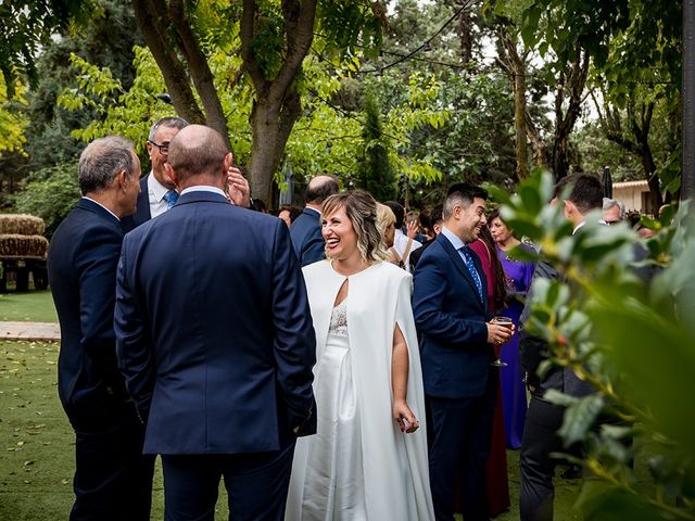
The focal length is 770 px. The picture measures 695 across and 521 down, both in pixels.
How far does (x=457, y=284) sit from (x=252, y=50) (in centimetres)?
511

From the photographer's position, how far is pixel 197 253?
3232mm

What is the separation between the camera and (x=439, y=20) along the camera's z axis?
3575 centimetres

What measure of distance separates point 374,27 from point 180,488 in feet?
21.0

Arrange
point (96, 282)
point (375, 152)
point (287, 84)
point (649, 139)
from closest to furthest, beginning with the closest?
point (96, 282), point (287, 84), point (375, 152), point (649, 139)

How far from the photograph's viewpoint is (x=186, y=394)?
10.8 ft

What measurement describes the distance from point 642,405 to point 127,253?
2884 millimetres

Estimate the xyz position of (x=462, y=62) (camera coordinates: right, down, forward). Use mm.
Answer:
(4538, -7851, 30453)

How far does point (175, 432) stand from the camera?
3299mm

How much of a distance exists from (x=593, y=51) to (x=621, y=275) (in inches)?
216

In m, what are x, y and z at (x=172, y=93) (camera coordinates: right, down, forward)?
(-2.17, -2.06, 9.50)

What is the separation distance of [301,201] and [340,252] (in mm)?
31561

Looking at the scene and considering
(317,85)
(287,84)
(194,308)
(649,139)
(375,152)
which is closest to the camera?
(194,308)

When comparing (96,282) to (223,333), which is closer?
(223,333)

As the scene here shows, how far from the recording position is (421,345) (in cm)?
526

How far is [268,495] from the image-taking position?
346cm

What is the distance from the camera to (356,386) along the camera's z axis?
4543mm

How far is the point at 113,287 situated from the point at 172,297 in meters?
0.79

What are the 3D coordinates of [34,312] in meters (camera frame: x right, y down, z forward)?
(-7.65, 1.26, 18.78)

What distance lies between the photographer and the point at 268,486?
346 centimetres

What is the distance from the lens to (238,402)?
10.8 ft

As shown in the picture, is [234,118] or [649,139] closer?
[234,118]

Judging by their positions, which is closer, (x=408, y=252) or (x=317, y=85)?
(x=408, y=252)
